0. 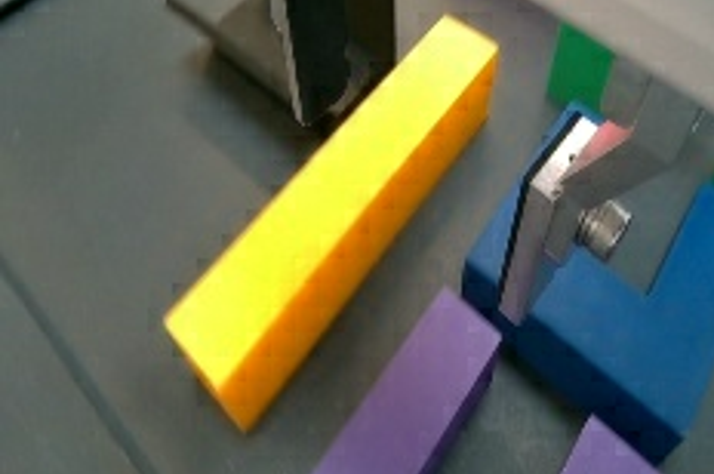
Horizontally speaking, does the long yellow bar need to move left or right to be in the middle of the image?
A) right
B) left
A

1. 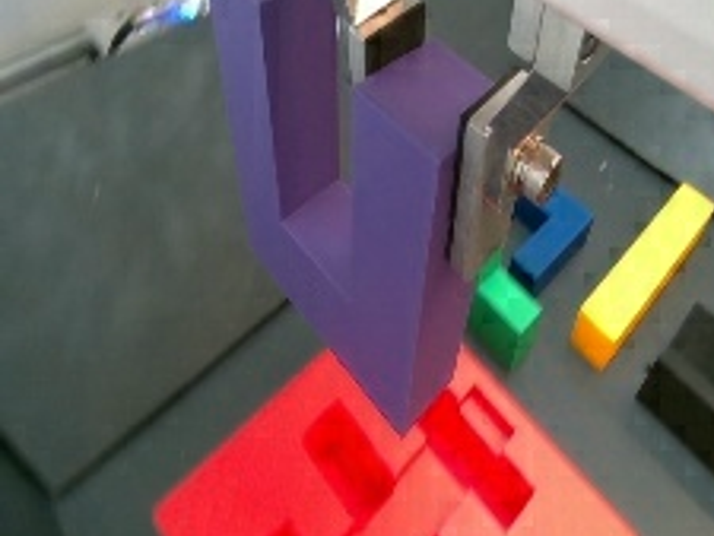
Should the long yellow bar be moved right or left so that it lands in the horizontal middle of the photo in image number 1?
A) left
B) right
A

